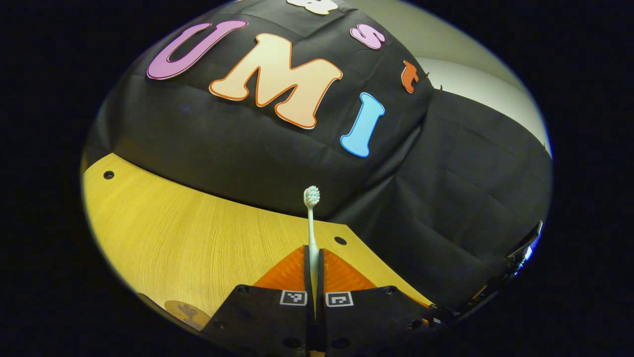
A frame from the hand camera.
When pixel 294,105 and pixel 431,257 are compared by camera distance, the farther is pixel 431,257.
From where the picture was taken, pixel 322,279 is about 8.7 cm away.
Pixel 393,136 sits 64.0 cm from the camera.
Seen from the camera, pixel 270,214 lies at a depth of 52.7 cm.
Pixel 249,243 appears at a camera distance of 34.2 cm.
